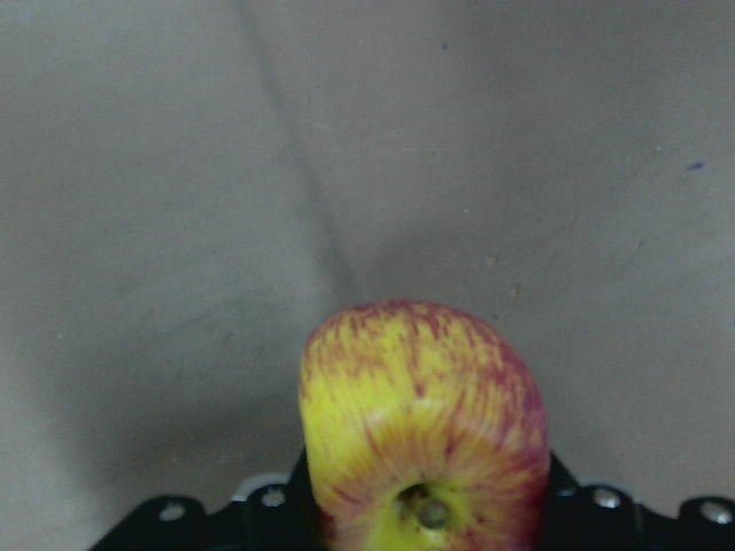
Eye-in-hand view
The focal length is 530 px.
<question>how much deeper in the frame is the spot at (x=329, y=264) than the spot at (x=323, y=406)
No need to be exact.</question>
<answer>Depth difference is 3 in.</answer>
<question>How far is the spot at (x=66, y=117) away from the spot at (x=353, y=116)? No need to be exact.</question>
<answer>Around 4 in.</answer>
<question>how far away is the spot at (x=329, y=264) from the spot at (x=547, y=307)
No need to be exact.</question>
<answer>Around 3 in.</answer>
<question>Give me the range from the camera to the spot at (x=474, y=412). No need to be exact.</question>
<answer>Looks like 4 in.</answer>
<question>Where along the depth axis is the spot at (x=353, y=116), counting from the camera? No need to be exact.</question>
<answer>It's roughly 7 in from the lens.</answer>
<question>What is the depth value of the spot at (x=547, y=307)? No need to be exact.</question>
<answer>It's about 7 in away.</answer>
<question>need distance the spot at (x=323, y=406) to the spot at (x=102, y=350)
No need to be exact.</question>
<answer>4 in</answer>
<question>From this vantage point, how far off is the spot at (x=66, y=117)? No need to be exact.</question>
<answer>About 7 in from the camera.</answer>
